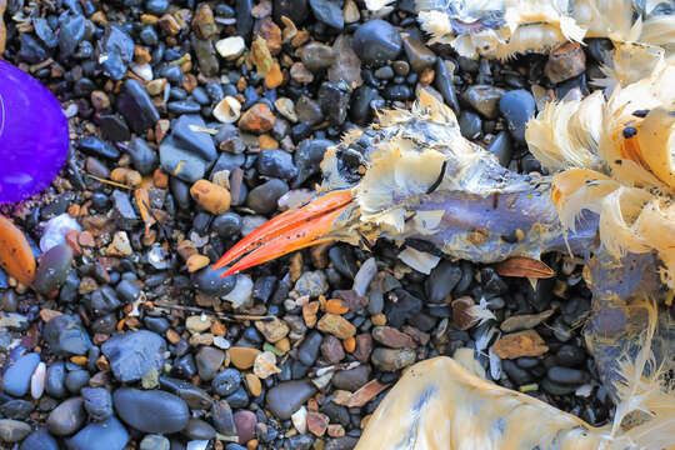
**Question:** distance from camera to the white shell fragment @ (419, 260), in cm?
**Answer:** 36.1 centimeters

**Question:** how far away is the white pebble @ (58, 230) from the camera in this shot
Report lengths in cm.
**Answer:** 37.1 centimeters

**Question:** distance from the white pebble @ (58, 230) to the pebble @ (151, 410), in cm?
**Answer:** 7.7 centimeters

**Question:** does the camera sit more than 80 centimeters from the pebble @ (151, 410)
**Answer:** No

**Question:** How far back from the lens is the brown pebble @ (520, 345), in cm?
**Answer:** 36.0 centimeters

**Question:** camera to the spot at (151, 288) distance pls
Report lengths in cm.
**Answer:** 37.0 centimeters

